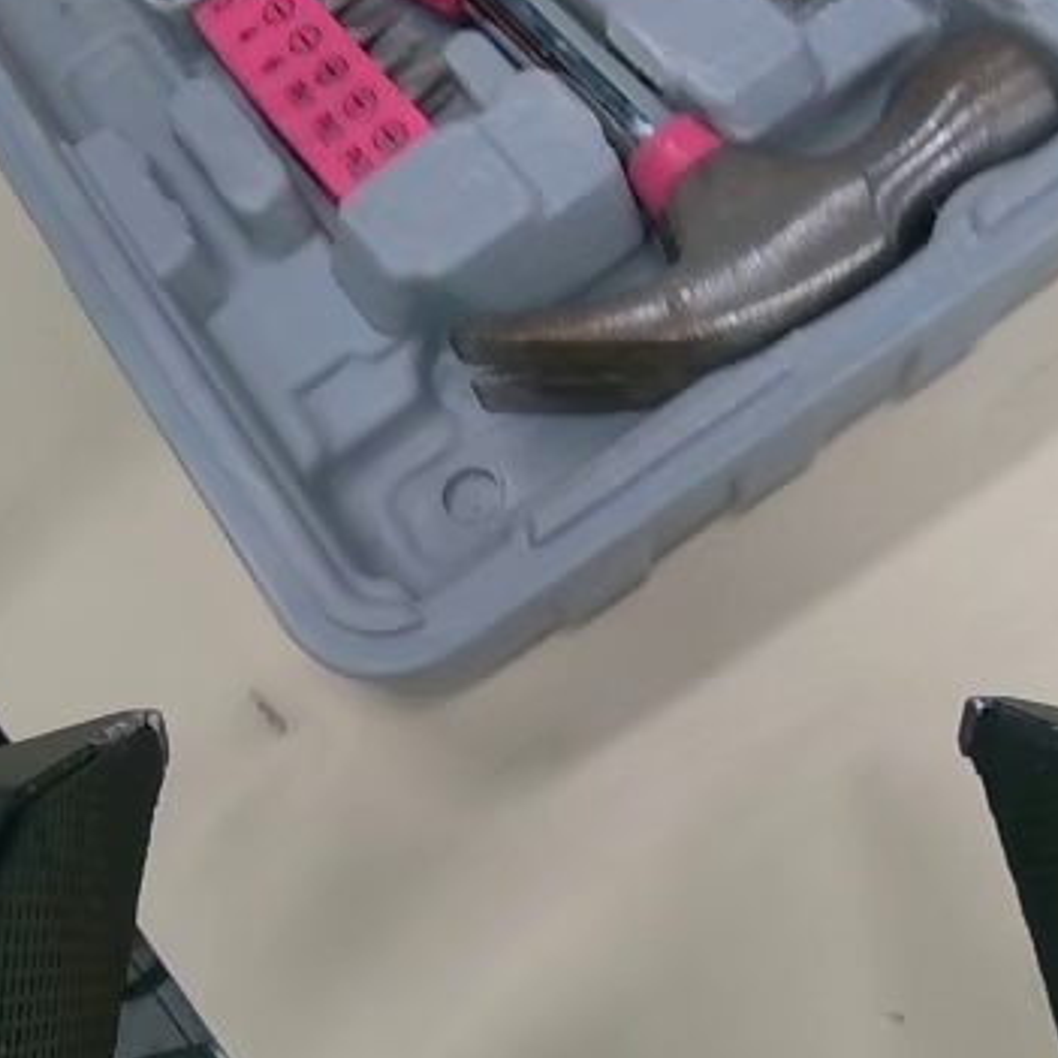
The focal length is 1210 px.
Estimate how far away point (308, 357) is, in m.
0.160
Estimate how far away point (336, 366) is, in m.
0.159
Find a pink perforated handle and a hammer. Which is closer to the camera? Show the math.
Pink perforated handle: at (330, 100), depth ≈ 16.5 cm
Hammer: at (779, 239), depth ≈ 14.3 cm
Comparison: 14.3 < 16.5
Closer to the camera: hammer
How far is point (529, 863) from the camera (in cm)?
14.1
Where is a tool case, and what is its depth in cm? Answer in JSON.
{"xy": [423, 532], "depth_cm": 15.3}
